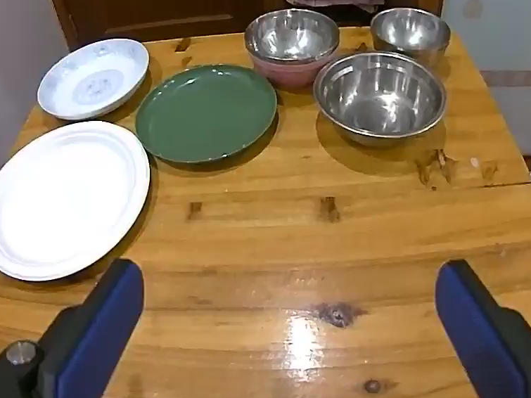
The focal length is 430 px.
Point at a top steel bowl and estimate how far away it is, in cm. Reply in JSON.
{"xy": [411, 31], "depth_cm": 57.9}
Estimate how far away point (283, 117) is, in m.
0.529
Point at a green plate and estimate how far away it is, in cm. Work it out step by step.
Position in the image: (203, 114)
Edges: (136, 122), (276, 105)
Size in the image = √((276 - 136)² + (122 - 105)²) = 141 px
Real size ≈ 17.8 cm
Distance from the camera = focal length × real size / size in the image = 430 × 17.8 / 141 = 54.3 cm
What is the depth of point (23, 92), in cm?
132.4
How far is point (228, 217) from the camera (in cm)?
43.2
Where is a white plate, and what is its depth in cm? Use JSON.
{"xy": [70, 194], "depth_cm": 45.9}
